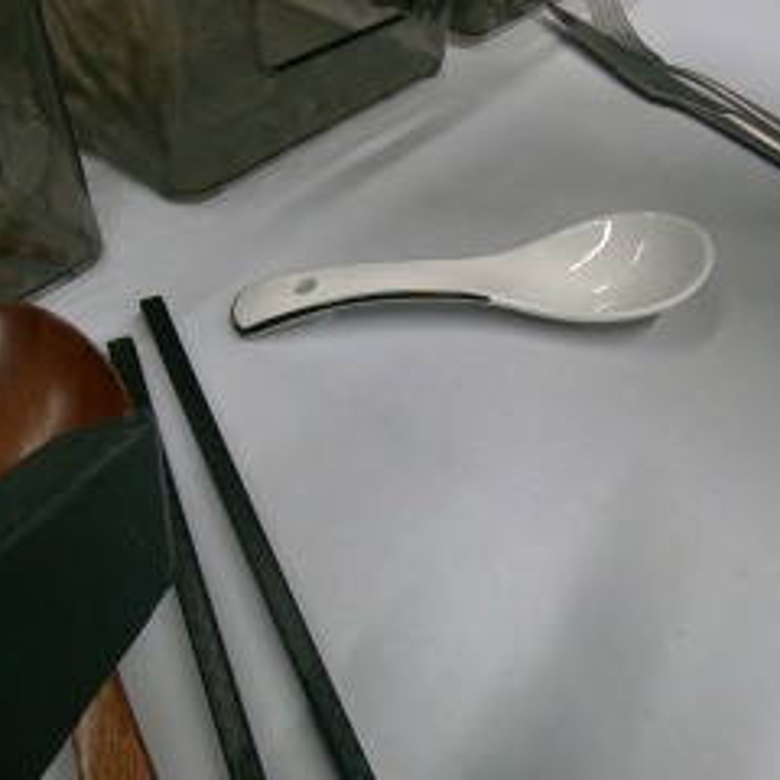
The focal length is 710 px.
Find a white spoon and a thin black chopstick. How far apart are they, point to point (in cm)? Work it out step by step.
White spoon: pixel (612, 268), depth ≈ 21.1 cm
Thin black chopstick: pixel (336, 726), depth ≈ 12.4 cm
Gap across the image ≈ 11.8 cm
Depth gap = 21.1 - 12.4 = 8.7 cm
Total distance = √(gap across the image² + depth gap²) = √(11.8² + 8.7²) = 14.7 cm
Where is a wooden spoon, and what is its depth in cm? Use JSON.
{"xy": [21, 381], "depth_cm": 15.1}
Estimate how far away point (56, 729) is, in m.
0.063
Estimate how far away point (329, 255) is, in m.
0.214
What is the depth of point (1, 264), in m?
0.172
